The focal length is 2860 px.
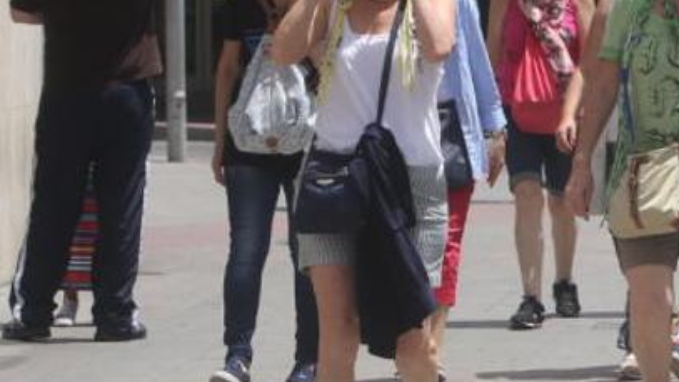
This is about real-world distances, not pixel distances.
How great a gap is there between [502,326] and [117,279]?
1.58 m

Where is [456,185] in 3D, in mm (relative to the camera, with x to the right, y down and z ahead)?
(343, -15, 8402)

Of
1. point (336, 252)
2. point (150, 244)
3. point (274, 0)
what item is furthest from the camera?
point (150, 244)

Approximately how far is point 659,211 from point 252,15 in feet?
8.35

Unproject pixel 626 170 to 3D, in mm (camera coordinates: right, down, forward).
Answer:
(818, -57, 8118)

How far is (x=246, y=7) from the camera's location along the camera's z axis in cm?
1013

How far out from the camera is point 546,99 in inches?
447

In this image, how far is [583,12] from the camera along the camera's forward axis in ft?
37.3

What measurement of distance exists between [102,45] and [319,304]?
3649 mm

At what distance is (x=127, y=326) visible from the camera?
11367mm

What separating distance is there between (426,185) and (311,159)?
1.06 ft

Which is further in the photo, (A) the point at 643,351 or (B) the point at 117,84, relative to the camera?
(B) the point at 117,84

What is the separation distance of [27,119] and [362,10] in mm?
5835

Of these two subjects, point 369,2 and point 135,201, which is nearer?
point 369,2

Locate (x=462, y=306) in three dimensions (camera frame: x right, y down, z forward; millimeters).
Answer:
(530, 494, 12264)

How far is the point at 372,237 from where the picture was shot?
7.68 metres

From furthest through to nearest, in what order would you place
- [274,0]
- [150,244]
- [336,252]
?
[150,244] > [274,0] > [336,252]

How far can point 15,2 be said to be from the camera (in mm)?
11137

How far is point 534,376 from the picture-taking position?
33.5ft

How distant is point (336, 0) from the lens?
25.6 feet

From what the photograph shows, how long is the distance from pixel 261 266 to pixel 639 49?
239 centimetres

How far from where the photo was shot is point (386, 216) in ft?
25.0
